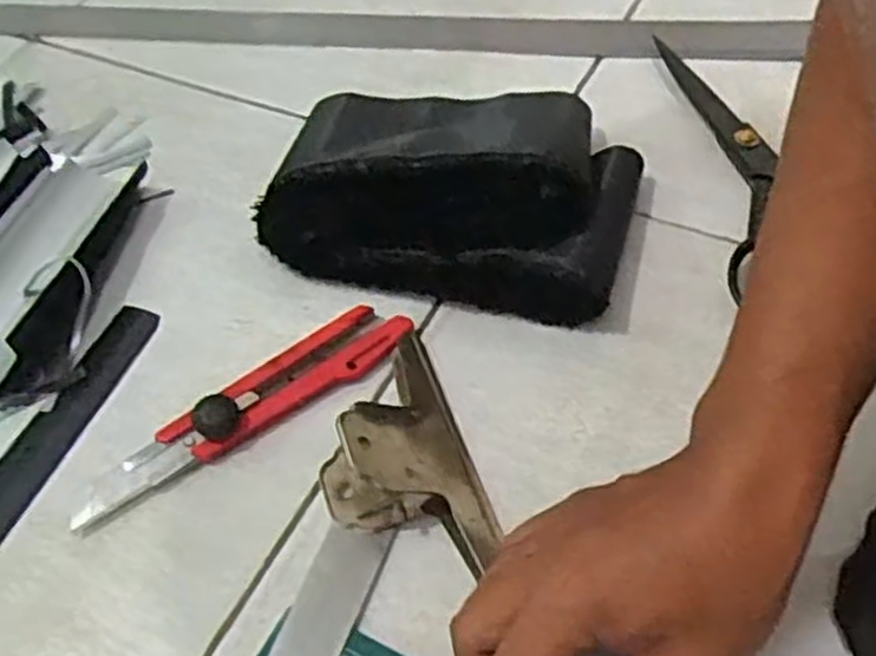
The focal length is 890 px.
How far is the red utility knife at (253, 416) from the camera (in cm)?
43.3
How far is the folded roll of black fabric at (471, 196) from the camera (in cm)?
49.5
